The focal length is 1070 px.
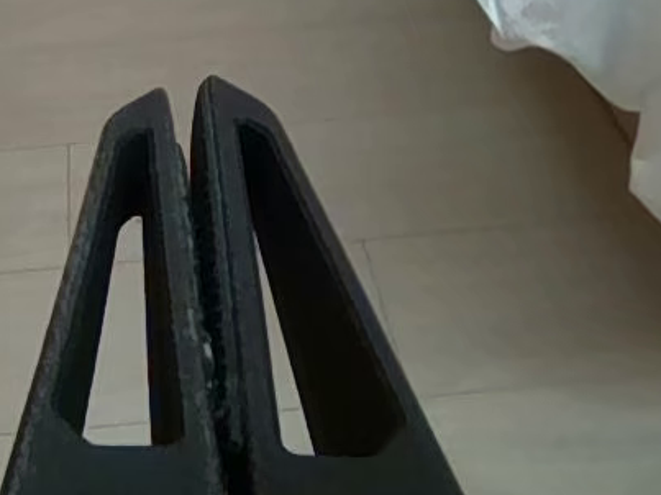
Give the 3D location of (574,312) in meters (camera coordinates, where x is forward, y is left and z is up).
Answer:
(1.049, -0.218, -0.057)

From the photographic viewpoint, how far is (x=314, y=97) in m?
1.264

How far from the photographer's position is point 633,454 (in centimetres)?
94.5

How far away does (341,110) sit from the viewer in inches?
49.27

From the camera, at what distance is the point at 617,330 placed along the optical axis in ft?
3.398

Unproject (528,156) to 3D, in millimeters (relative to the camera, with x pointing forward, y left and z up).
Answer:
(1204, -207, 100)

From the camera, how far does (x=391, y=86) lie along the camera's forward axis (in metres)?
1.283

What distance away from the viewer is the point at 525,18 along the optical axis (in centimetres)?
60.8

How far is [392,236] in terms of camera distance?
1108mm

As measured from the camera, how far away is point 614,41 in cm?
59.5

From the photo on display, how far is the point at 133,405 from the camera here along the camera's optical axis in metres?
0.919

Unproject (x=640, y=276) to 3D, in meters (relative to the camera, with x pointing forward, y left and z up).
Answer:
(1.086, -0.284, -0.024)

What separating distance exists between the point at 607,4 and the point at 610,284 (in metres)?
0.538
